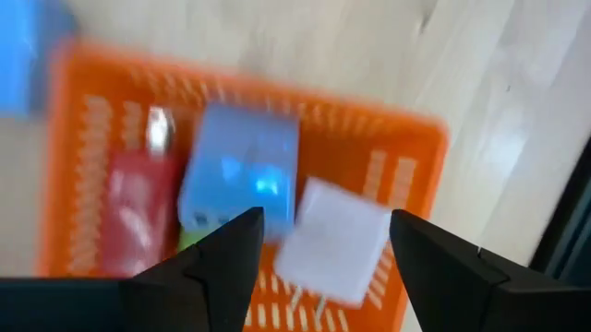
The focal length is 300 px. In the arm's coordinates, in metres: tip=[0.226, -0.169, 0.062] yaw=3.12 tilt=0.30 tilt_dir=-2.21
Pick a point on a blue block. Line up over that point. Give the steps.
Blue block: at (242, 175)
Where the gripper would land: (320, 214)
Error right in the image ≈ -0.029 m
Error up in the image ≈ 0.015 m
Image right, in the arm's axes = (cos(yaw), sin(yaw)) = (cos(3.12), sin(3.12)) = (-1.000, 0.022)
Image up, in the arm's axes = (-sin(yaw), cos(yaw)) = (-0.022, -1.000)
Move = error right · image right + error up · image up = -0.029 · (-1.000, 0.022) + 0.015 · (-0.022, -1.000) = (0.029, -0.016) m
Goal = tip + move = (0.226, -0.169) + (0.029, -0.016) = (0.255, -0.185) m
Length of the move = √(0.029² + (-0.016)²) = 0.033 m
Lined up before moving (within 0.02 m)? 0.033 ≥ 0.02, so no
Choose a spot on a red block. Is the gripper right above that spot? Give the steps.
Red block: at (137, 207)
Where the gripper would land: (320, 214)
Error right in the image ≈ -0.072 m
Error up in the image ≈ 0.002 m
Image right, in the arm's axes = (cos(yaw), sin(yaw)) = (cos(3.12), sin(3.12)) = (-1.000, 0.022)
Image up, in the arm's axes = (-sin(yaw), cos(yaw)) = (-0.022, -1.000)
Move = error right · image right + error up · image up = -0.072 · (-1.000, 0.022) + 0.002 · (-0.022, -1.000) = (0.072, -0.004) m
Goal = tip + move = (0.226, -0.169) + (0.072, -0.004) = (0.298, -0.173) m
Length of the move = √(0.072² + (-0.004)²) = 0.072 m
Lined up (within 0.02 m)? 0.072 ≥ 0.02, so no
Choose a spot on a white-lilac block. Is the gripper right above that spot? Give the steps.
White-lilac block: at (330, 242)
Where the gripper would land: (320, 214)
Error right in the image ≈ 0.004 m
Error up in the image ≈ -0.012 m
Image right, in the arm's axes = (cos(yaw), sin(yaw)) = (cos(3.12), sin(3.12)) = (-1.000, 0.022)
Image up, in the arm's axes = (-sin(yaw), cos(yaw)) = (-0.022, -1.000)
Move = error right · image right + error up · image up = 0.004 · (-1.000, 0.022) + (-0.012) · (-0.022, -1.000) = (-0.004, 0.012) m
Goal = tip + move = (0.226, -0.169) + (-0.004, 0.012) = (0.222, -0.157) m
Length of the move = √((-0.004)² + 0.012²) = 0.013 m
Lined up (within 0.02 m)? 0.013 < 0.02, so yes
